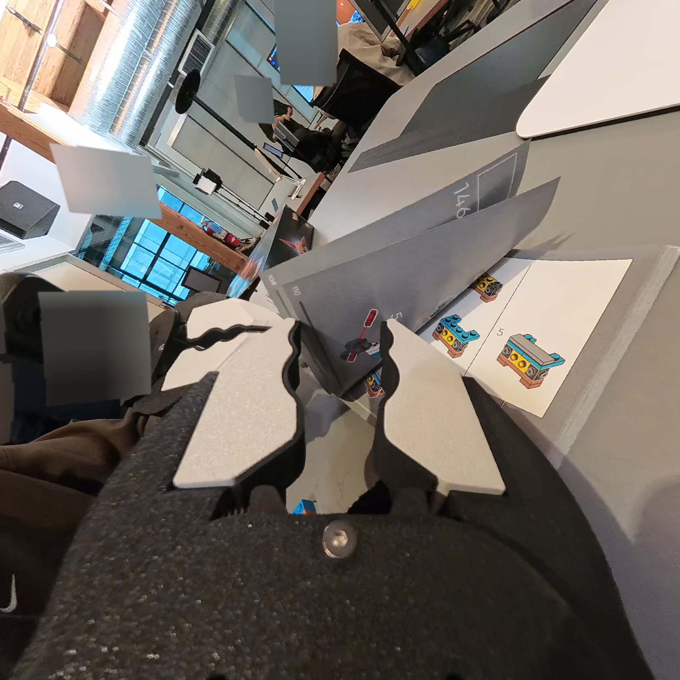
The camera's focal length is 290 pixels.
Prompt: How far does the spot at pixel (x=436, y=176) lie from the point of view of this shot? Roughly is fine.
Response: 0.29 m.

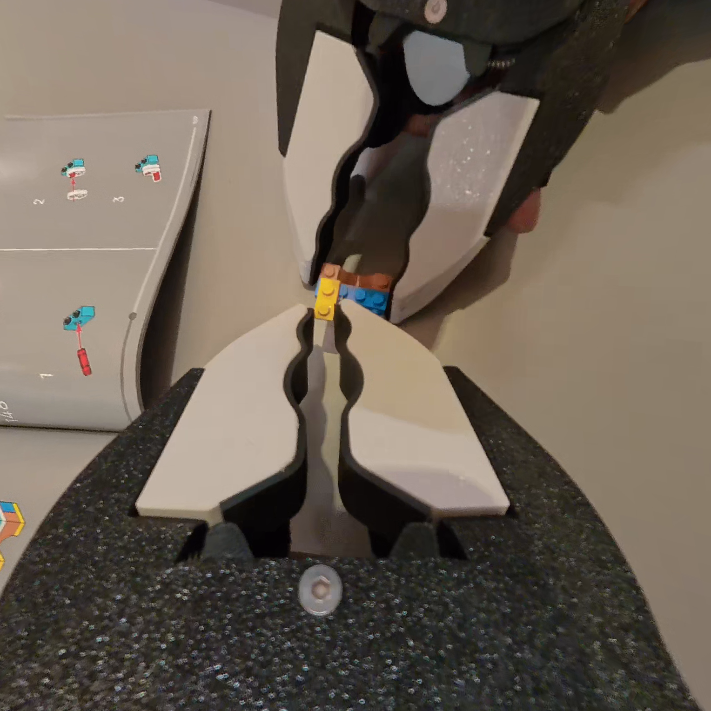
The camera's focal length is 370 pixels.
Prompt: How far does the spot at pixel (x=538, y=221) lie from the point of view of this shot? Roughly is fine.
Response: 0.18 m.

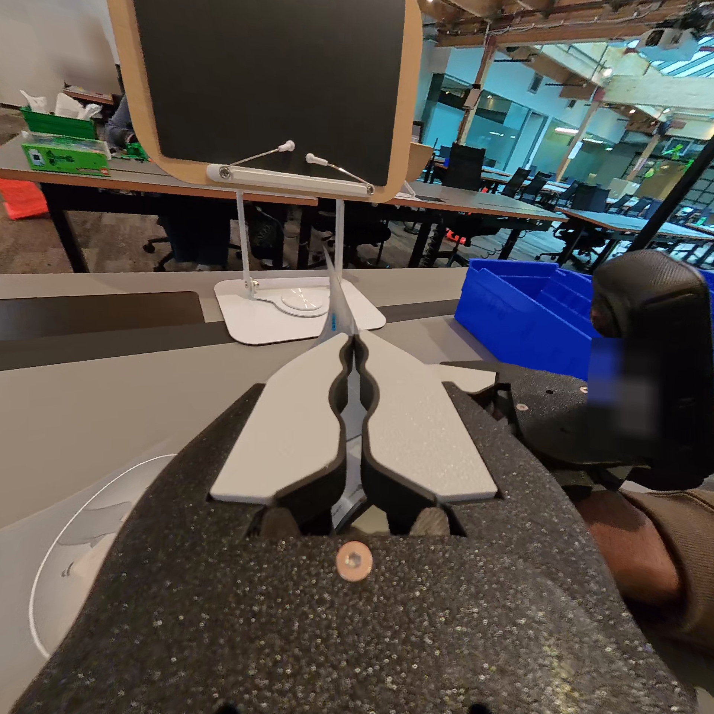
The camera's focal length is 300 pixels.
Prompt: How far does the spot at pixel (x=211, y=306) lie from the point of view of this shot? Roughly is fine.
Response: 0.41 m.

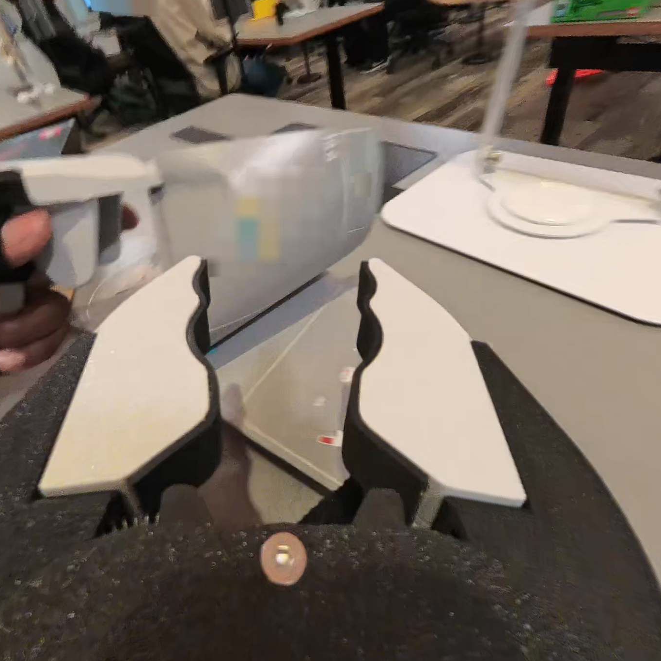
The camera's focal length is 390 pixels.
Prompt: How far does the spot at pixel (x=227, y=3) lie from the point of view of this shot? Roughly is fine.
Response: 1.59 m.

